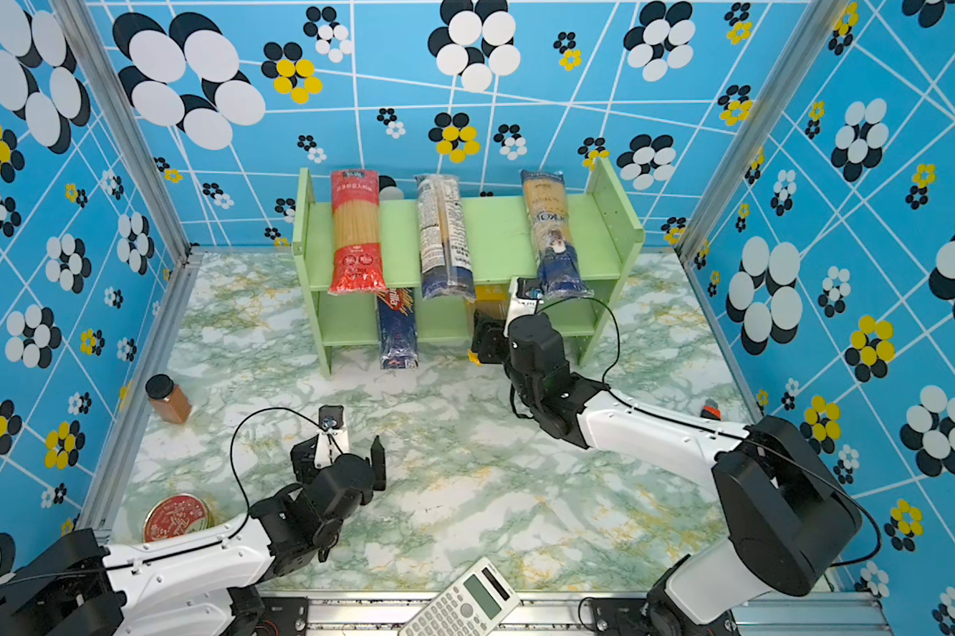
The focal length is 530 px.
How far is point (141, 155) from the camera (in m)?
1.040
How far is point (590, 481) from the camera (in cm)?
88.5
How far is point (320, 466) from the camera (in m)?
0.755
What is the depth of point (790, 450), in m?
0.468
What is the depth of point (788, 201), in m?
0.946
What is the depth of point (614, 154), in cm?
108.0
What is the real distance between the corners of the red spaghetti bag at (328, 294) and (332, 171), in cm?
26.2
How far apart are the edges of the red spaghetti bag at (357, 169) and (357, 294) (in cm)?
26.5
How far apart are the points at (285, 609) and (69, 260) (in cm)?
64.8
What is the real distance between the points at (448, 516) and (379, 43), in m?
0.801
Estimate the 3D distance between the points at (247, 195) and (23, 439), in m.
0.613
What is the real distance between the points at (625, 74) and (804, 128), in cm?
31.2
